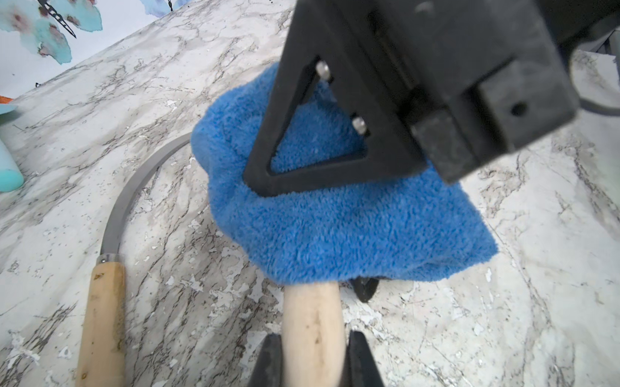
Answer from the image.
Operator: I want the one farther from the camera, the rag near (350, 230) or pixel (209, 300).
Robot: pixel (209, 300)
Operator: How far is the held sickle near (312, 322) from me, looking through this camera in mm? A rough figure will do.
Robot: 79
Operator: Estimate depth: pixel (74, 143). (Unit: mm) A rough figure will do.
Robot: 286
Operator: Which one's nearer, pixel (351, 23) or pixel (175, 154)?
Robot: pixel (351, 23)
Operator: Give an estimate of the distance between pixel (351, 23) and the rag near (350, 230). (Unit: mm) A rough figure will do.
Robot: 62
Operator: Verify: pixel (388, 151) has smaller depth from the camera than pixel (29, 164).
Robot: Yes
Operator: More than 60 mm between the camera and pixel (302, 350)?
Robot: Yes
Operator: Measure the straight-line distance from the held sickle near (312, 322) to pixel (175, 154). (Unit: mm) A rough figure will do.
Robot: 254
